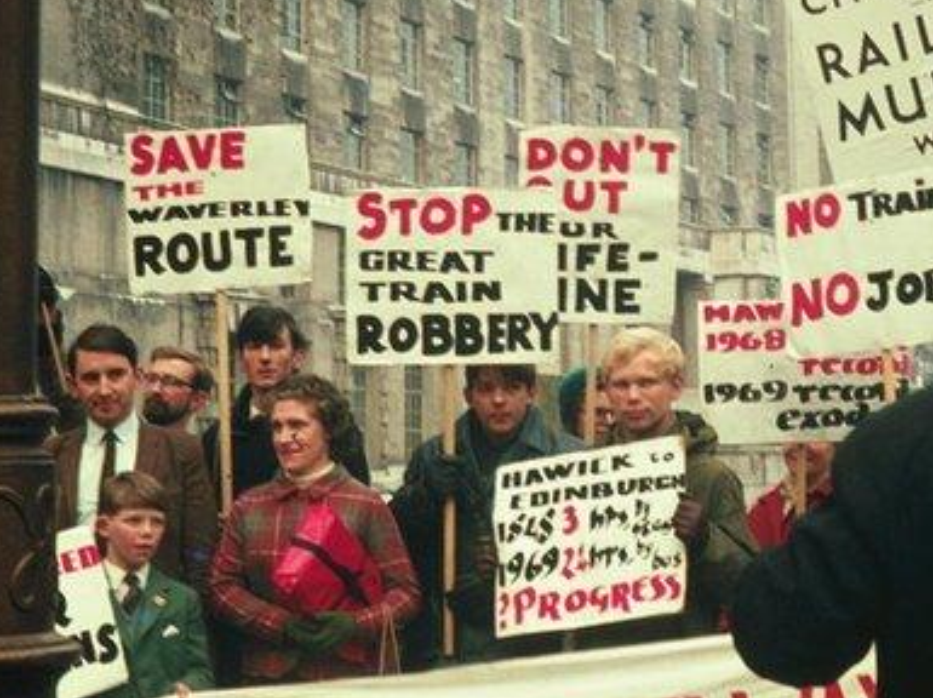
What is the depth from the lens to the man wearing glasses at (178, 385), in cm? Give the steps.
Opposite edges: (186, 350), (167, 428)
Actual span across the view: about 31.8 cm
Span in pixels = sqrt((186 - 167)^2 + (428 - 350)^2) = 80 px
Focal length: about 2120 px
Depth = focal length * actual span / span in pixels = 2120 * 31.8 / 80 = 842.7 cm
